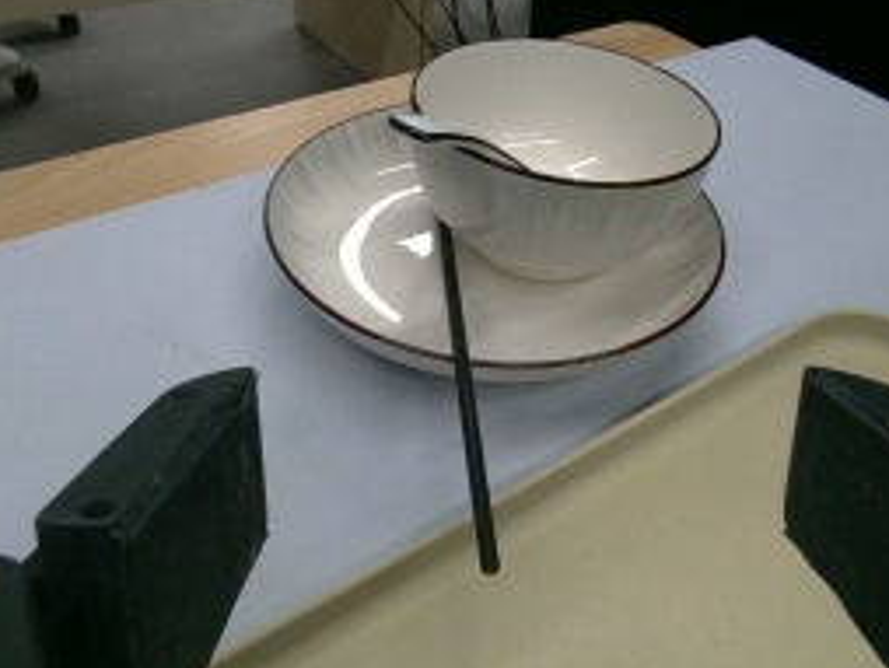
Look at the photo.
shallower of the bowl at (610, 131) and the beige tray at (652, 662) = the beige tray
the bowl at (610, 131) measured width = 11 cm
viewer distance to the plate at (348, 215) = 33 cm
